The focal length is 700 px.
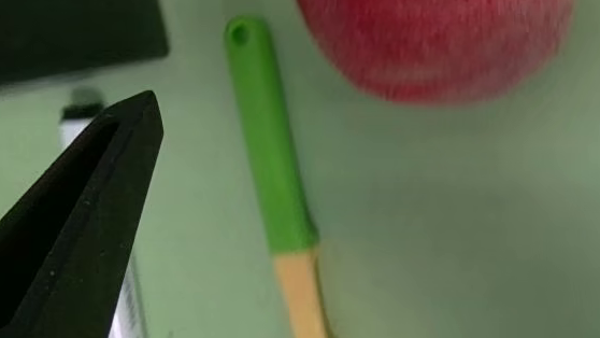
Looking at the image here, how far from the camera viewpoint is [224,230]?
9.87 inches

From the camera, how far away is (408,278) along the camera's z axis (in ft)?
0.746

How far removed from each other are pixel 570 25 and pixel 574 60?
10mm

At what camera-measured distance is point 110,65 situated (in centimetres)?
21.3

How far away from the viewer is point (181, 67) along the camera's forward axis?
9.53 inches

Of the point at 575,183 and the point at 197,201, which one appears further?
the point at 197,201

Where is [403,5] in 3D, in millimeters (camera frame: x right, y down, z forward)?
(21, -32, 136)

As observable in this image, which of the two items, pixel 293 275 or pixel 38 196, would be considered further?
pixel 293 275

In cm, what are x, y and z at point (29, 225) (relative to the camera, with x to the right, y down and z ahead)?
(-3.4, 0.7, 9.1)

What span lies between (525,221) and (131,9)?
0.452ft

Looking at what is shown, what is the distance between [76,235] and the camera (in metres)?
0.089

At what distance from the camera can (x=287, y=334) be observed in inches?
9.86

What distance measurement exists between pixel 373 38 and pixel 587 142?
0.284ft

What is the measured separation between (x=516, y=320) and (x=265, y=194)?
8.9 cm

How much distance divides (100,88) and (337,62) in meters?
0.125

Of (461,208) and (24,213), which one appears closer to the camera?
(24,213)

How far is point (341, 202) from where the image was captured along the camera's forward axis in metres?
0.231

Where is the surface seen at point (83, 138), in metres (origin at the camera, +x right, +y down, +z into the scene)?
(-0.032, -0.005, 0.107)

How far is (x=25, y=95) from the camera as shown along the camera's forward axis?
0.888ft

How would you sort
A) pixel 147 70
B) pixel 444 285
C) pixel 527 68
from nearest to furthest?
1. pixel 527 68
2. pixel 444 285
3. pixel 147 70

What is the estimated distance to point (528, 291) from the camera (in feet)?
0.697

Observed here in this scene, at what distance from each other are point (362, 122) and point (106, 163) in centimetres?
12.9

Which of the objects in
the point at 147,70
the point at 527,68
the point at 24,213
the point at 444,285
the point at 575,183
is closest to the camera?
the point at 24,213
